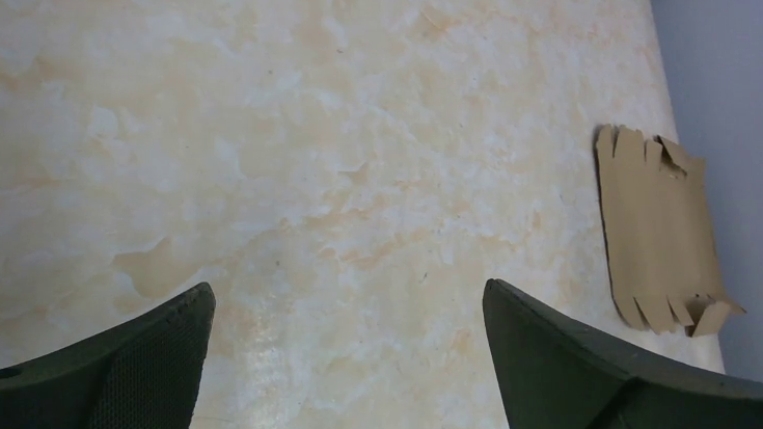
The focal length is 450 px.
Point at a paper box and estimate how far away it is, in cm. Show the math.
Position in the image: (656, 233)
Edge pixels: (632, 129), (683, 326)
Size in pixels = sqrt((683 - 632)^2 + (326 - 129)^2) = 203 px
True size ≈ 26.8 cm
Depth = focal length * true size / size in pixels = 450 * 26.8 / 203 = 59.4 cm
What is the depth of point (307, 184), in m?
0.29
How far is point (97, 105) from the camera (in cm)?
22.7
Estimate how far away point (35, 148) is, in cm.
20.9
